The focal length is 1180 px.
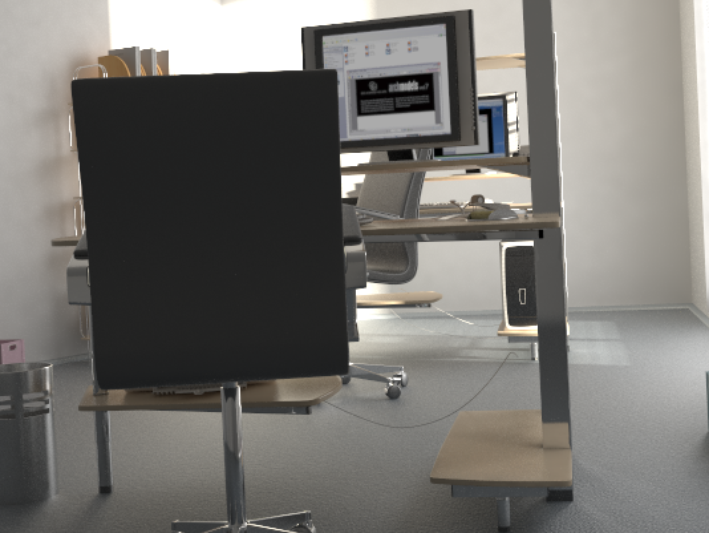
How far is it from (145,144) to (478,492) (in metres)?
1.18

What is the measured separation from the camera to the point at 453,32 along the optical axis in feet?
10.6

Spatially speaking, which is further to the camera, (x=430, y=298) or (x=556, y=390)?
(x=430, y=298)

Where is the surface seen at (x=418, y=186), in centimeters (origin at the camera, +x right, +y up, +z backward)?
(26, 32, -474)

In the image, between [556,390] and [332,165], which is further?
[556,390]

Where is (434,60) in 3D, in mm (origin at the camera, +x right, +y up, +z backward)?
(224, 574, -3256)

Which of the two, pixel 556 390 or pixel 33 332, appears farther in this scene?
pixel 33 332

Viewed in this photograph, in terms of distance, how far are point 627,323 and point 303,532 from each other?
440cm

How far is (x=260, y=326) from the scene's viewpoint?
228 centimetres

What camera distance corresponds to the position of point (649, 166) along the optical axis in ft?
24.5

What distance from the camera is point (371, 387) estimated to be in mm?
5009

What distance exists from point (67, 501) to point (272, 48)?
4983 mm

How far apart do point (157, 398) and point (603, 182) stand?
15.9 feet

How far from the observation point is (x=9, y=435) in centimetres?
332

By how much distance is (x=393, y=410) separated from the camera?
4.45 metres

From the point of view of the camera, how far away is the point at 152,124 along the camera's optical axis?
2.17 m

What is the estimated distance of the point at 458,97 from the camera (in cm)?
325

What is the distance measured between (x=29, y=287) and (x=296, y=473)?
10.3ft

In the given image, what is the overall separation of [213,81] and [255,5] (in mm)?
5871

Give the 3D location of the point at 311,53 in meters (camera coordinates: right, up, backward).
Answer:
(-0.13, 0.62, -3.41)

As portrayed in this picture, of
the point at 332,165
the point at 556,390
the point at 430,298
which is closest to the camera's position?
the point at 332,165

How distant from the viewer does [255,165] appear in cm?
222

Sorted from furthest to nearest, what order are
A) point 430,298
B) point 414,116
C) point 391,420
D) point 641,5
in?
point 641,5
point 430,298
point 391,420
point 414,116
